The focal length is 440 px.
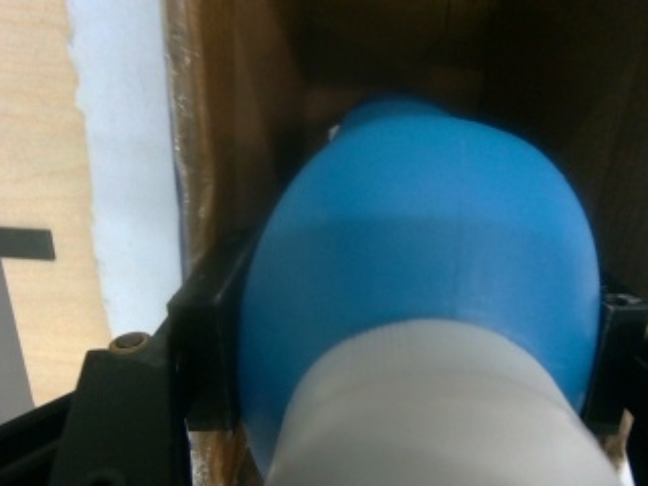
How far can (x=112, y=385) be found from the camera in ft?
0.212

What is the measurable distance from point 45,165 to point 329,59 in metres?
0.190

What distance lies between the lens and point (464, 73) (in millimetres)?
220

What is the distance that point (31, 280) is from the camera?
31.0cm

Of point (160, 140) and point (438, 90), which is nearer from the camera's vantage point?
point (438, 90)

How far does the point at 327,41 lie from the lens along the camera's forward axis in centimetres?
22.3

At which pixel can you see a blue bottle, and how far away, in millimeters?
(420,264), 66 millimeters

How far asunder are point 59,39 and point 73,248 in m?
0.128

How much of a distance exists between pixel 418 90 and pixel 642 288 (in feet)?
0.576

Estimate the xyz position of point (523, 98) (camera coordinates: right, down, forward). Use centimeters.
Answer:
(8.1, -5.9, 17.5)

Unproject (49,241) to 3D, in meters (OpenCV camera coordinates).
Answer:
(-0.181, -0.001, 0.297)

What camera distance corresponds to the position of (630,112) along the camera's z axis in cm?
9.8

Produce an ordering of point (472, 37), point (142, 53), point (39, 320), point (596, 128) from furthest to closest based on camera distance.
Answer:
1. point (39, 320)
2. point (142, 53)
3. point (472, 37)
4. point (596, 128)

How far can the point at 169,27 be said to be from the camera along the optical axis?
2.82 inches

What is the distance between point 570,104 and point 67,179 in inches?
11.03

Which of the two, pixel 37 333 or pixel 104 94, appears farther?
pixel 37 333

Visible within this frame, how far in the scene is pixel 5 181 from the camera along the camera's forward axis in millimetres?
287

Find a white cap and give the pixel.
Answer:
[440,416]

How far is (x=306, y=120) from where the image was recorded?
23.2 cm
